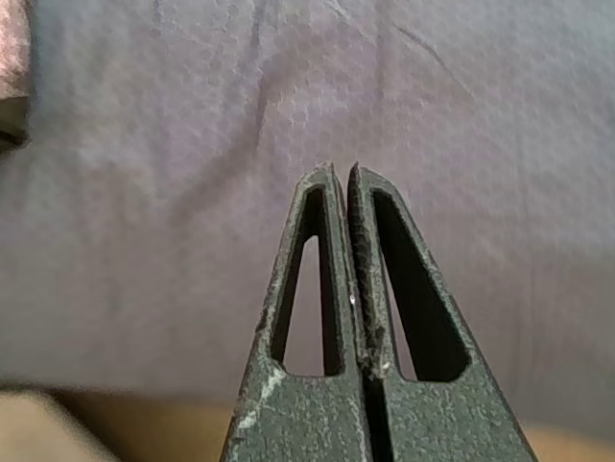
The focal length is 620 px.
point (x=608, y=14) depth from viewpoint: 12.0 inches
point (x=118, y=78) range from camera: 11.7 inches
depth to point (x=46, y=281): 11.0 inches
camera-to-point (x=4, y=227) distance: 11.0 inches
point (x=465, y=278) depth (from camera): 11.2 inches
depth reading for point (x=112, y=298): 11.0 inches
